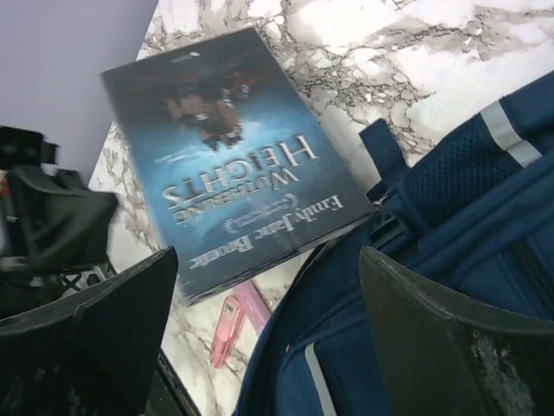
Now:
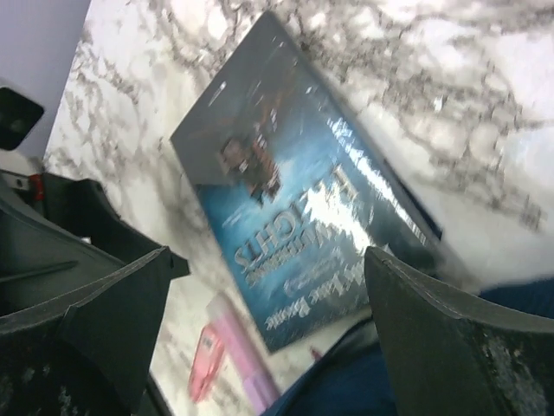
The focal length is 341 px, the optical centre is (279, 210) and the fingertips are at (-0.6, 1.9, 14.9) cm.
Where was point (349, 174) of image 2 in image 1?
[311, 143]
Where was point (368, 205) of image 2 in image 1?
[325, 166]
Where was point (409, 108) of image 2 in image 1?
[351, 103]
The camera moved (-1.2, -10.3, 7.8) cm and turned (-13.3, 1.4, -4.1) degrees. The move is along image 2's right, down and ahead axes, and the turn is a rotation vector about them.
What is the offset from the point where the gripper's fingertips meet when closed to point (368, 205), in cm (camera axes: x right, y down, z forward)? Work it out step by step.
In image 1: (325, 166)
Lens distortion: small
Without the rotation = (325, 166) rotated by (13.3, -1.4, 4.1) degrees = (325, 85)
Shift in y = 85 - 205 = -120 px
Pixels from centre = 85 - 210 = -125 px
Depth = (focal length · move down - pixels from centre · move ahead) / shift = (341 · (-10.3) - (-125) · 7.8) / (-120) = (-3512.3 - (-975)) / (-120) = -2537.3 / (-120) = 21.1 cm
Right of the camera = (x - centre x) · depth / focal length = (368 - 279) · 21.1 / 341 = 5.5 cm
Down from the camera = (y - centre y) · depth / focal length = (205 - 210) · 21.1 / 341 = -0.3 cm
Offset = (right, down, depth) - fingertips = (5.5, -0.3, 21.1) - (-0.6, 1.9, 14.9) = (6.1, -2.2, 6.2) cm
Between the fingers? no
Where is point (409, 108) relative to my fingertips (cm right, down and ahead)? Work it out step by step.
In image 1: (351, 103)
Lens distortion: small
Without the rotation = (351, 103) rotated by (13.3, -1.4, 4.1) degrees = (361, 14)
Shift in y = 14 - 108 = -94 px
Pixels from centre = 14 - 210 = -196 px
Depth = (focal length · move down - pixels from centre · move ahead) / shift = (341 · (-10.3) - (-196) · 7.8) / (-94) = (-3512.3 - (-1528.8)) / (-94) = -1983.5 / (-94) = 21.1 cm
Right of the camera = (x - centre x) · depth / focal length = (409 - 279) · 21.1 / 341 = 8.0 cm
Down from the camera = (y - centre y) · depth / focal length = (108 - 210) · 21.1 / 341 = -6.3 cm
Offset = (right, down, depth) - fingertips = (8.0, -6.3, 21.1) - (-0.6, 1.9, 14.9) = (8.6, -8.2, 6.2) cm
Between the fingers? no
